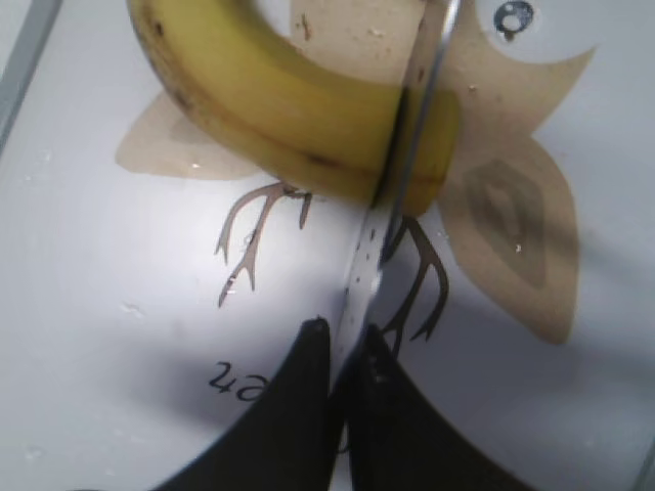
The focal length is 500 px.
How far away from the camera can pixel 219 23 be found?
11.1cm

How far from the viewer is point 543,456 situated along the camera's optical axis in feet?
0.494

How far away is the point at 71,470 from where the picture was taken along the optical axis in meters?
0.149

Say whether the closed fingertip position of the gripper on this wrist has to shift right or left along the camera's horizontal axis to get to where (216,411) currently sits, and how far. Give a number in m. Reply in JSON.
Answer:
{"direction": "left", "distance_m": 0.035}

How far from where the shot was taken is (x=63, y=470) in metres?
0.149

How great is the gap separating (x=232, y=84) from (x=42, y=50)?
7.0cm

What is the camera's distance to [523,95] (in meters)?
0.144

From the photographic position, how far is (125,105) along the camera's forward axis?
5.62 inches

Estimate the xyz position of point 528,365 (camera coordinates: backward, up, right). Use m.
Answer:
(-0.149, -0.040, 0.059)

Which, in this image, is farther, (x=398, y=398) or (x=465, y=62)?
(x=465, y=62)

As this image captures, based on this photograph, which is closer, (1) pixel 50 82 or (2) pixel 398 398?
(2) pixel 398 398

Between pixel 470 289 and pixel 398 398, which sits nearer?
pixel 398 398

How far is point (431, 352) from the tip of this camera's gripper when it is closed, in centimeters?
3.9

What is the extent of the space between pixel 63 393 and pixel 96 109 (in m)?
0.082

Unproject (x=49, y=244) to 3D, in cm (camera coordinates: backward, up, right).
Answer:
(-14.5, -0.5, -8.0)

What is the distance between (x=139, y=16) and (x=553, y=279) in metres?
0.129

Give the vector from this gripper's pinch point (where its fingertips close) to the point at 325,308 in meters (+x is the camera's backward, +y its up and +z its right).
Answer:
(-0.027, 0.009, -0.003)

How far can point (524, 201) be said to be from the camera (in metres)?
0.146

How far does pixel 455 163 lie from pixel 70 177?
0.110m

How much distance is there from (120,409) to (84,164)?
0.072 meters

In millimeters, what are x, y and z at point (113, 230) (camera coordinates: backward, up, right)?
(-145, 0, -62)

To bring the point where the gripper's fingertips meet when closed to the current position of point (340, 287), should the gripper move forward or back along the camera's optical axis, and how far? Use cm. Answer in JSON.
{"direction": "forward", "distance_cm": 2.6}

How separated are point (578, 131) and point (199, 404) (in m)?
0.135

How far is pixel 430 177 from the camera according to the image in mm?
118

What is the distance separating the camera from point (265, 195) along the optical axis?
0.474 feet
